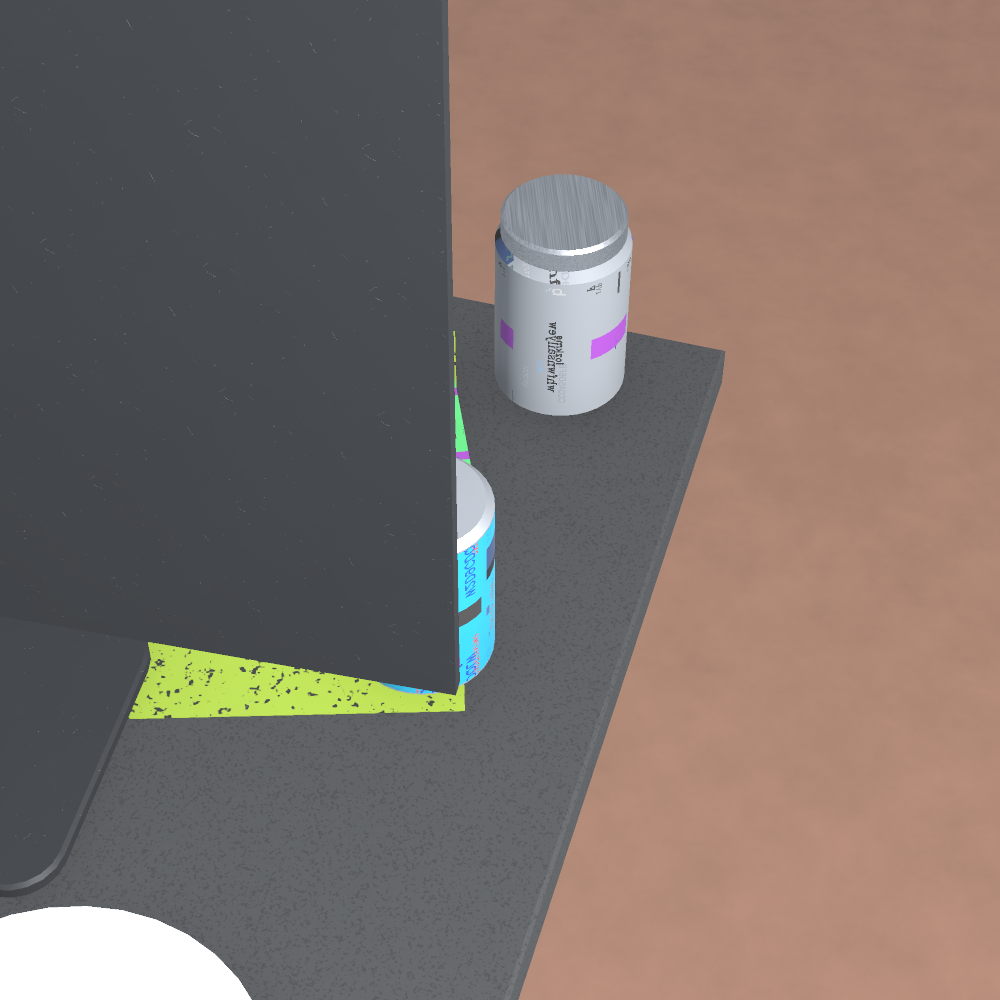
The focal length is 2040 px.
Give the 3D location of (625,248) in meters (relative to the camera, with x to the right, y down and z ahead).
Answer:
(0.069, -0.139, 1.123)

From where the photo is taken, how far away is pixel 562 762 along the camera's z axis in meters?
1.02

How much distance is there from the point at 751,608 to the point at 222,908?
108.0cm

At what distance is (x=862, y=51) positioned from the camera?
8.573 feet

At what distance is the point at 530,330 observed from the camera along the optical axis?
113.7cm

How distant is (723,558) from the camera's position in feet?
6.60

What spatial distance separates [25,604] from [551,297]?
0.35m

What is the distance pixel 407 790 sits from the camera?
100.4 cm

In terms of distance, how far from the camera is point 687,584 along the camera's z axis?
6.523 feet

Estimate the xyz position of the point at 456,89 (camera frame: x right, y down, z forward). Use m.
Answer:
(-0.055, -0.515, 2.553)

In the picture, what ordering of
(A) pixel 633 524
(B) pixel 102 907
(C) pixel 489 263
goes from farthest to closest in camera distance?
(C) pixel 489 263 → (A) pixel 633 524 → (B) pixel 102 907

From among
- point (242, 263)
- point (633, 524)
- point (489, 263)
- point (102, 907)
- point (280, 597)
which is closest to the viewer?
point (242, 263)

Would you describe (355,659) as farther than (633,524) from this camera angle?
No

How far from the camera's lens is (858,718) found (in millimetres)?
1876

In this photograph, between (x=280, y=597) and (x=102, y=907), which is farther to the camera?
(x=102, y=907)

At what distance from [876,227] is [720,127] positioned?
0.26 metres

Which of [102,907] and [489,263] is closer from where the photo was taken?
[102,907]

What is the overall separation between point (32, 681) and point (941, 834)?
1.00 m

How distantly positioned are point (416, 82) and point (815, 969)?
118.9 centimetres

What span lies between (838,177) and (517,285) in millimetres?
1396

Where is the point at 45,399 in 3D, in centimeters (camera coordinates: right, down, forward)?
(-18.4, -4.1, 82.3)

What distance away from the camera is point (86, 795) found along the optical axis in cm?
99.0

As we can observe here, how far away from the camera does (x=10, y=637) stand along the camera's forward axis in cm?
105.7
